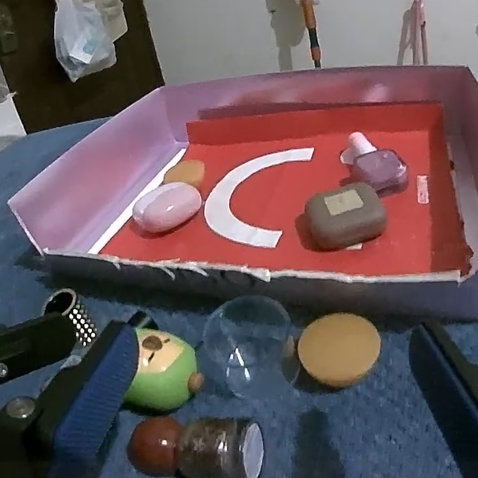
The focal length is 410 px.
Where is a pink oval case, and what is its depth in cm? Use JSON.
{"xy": [168, 206], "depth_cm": 29.1}
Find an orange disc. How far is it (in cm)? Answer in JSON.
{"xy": [184, 172], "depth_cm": 34.6}
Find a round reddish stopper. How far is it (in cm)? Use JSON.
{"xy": [155, 447], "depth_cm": 14.3}
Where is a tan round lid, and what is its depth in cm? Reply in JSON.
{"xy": [339, 348], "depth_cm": 17.5}
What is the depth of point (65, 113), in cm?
109.5
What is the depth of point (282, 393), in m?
0.178
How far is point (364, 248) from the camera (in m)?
0.246
